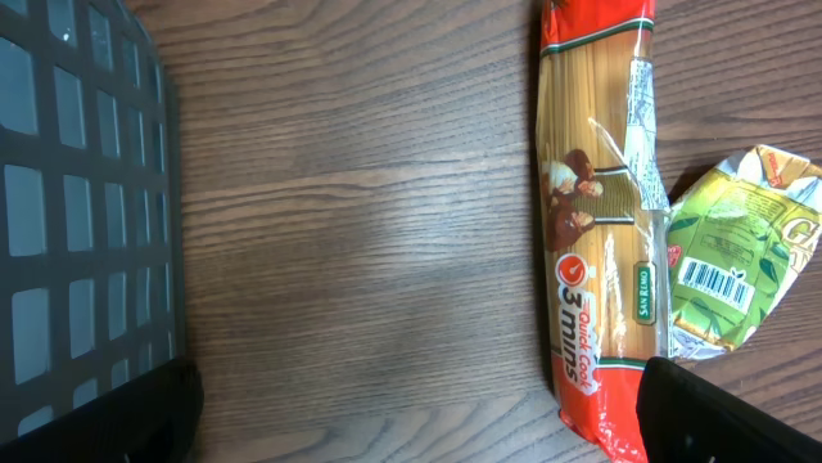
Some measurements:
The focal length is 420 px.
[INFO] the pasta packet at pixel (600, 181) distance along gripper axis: 6 inches
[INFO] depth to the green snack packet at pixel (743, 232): 9 inches
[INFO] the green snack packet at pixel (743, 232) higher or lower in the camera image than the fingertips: higher
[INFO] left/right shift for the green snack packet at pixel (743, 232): right 7 inches
